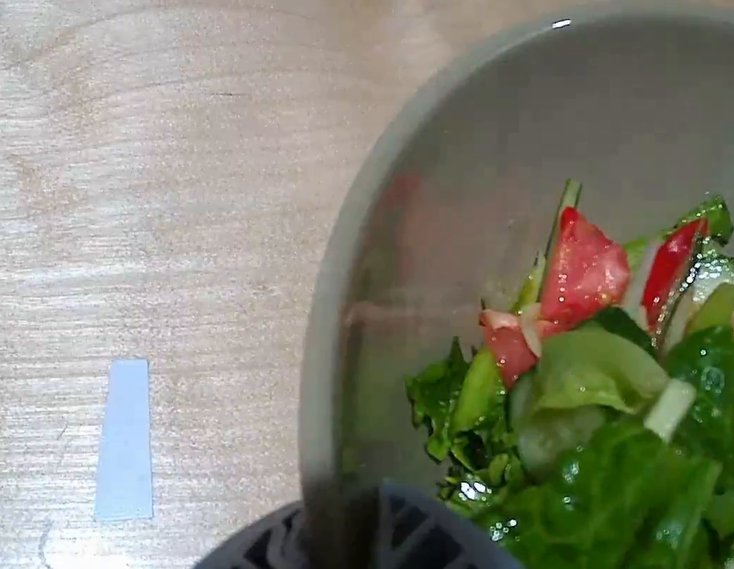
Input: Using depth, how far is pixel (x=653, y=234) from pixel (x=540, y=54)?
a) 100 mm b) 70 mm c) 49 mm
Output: b)
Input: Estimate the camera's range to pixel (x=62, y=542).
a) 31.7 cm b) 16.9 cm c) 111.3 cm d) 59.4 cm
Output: b)
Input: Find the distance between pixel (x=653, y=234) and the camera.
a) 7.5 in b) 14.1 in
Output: a)
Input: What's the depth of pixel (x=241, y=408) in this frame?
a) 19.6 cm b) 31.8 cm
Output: a)
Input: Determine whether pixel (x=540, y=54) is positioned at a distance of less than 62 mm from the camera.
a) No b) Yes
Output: a)
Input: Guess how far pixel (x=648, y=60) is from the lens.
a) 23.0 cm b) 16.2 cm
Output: b)
